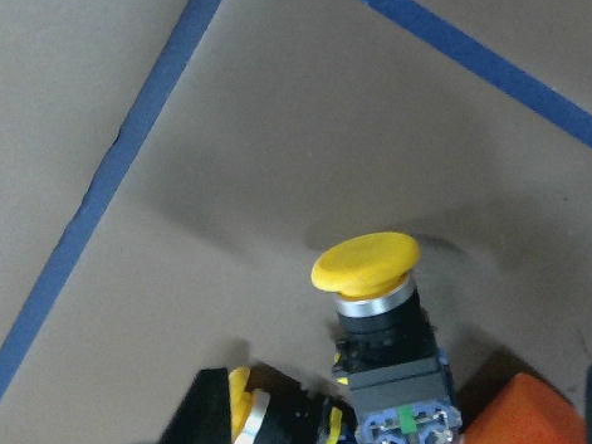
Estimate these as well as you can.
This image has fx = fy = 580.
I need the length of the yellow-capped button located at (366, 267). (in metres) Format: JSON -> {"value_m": 0.038}
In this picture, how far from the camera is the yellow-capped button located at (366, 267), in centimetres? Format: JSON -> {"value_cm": 19.4}
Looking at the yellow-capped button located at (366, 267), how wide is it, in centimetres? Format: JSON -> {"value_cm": 2.2}
